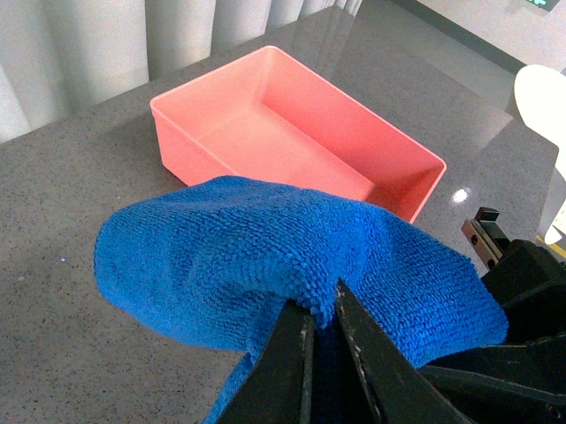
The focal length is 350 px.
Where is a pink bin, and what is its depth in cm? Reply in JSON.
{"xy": [212, 140], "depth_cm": 54.1}
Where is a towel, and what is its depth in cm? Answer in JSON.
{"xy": [265, 239], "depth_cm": 9.6}
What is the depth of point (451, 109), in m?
0.811
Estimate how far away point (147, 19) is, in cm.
53.4
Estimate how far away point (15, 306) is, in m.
0.346
